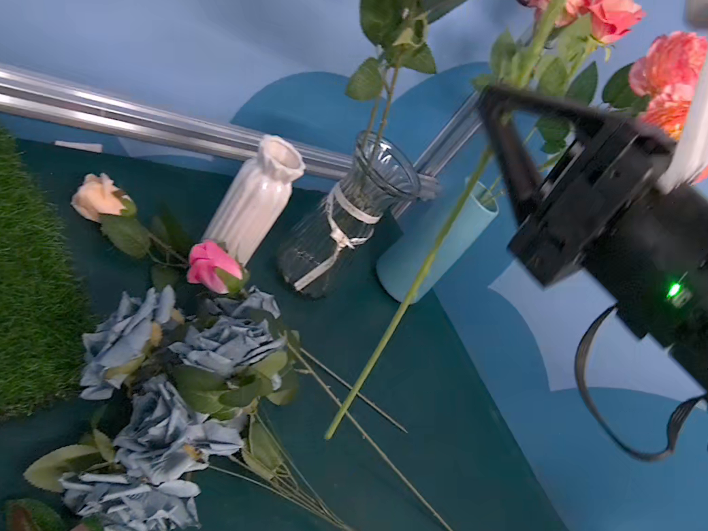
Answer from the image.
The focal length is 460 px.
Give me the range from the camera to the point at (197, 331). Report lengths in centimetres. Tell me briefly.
The range from the camera to the point at (197, 331) is 40.0 centimetres.
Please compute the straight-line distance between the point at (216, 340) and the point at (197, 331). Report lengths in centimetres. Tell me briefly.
The Euclidean distance from the point at (216, 340) to the point at (197, 331) measures 4.5 centimetres.
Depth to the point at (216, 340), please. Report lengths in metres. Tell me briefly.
The z-distance from the camera to the point at (216, 340) is 0.364 metres.
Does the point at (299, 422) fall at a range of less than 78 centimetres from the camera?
yes
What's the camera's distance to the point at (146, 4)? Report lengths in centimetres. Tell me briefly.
In this image, the depth of the point at (146, 4) is roughly 48.9 centimetres.
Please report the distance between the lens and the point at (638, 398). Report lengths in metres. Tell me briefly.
The point at (638, 398) has a depth from the camera of 0.673 metres.
